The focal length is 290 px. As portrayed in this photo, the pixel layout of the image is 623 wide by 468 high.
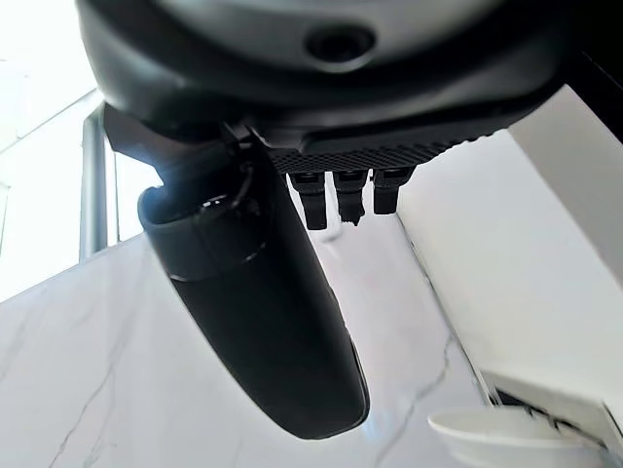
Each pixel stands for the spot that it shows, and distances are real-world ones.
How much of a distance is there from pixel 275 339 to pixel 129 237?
1.107 metres

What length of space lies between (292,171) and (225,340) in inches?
1.92

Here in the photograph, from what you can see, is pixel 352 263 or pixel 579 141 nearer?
pixel 579 141

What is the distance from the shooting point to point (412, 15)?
4.1cm

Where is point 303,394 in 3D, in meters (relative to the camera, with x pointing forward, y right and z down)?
(0.078, -0.002, 0.039)

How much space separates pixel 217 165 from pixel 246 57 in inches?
0.79

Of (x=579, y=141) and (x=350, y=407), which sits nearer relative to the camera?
(x=350, y=407)

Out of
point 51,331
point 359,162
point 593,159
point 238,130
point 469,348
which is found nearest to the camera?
point 238,130

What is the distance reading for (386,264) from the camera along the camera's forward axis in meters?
0.677

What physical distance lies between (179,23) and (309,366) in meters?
0.072

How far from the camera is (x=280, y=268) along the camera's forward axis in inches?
2.53

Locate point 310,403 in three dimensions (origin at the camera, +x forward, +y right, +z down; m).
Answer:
(0.079, 0.000, 0.043)

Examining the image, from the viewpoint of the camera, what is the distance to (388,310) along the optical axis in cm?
64.6

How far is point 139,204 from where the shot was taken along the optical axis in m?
0.060

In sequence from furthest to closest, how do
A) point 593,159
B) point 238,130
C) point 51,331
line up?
point 51,331 → point 593,159 → point 238,130

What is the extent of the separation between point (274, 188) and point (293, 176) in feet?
0.187

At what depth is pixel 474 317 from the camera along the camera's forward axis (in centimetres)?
40.2

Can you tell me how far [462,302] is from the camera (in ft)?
1.423

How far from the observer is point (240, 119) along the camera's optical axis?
0.054 metres

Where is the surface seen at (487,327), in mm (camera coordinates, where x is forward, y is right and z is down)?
(362, 217, 102)

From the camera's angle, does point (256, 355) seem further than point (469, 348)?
No

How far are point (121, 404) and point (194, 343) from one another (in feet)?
0.885

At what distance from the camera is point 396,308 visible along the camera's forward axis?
641mm
